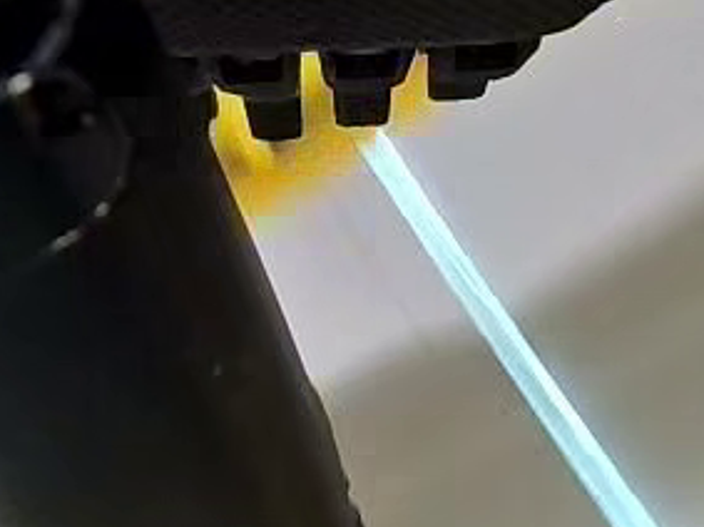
how far is the surface at 225,215 from the surface at 33,334 in real life
Give it in m. Digits only.
0.016
I'm wondering how far the surface at 364,21 is from the surface at 421,26. Give it in m. Digits only.
0.005
At what distance from the camera does the surface at 33,334 appear (m)? Digits only.
0.049
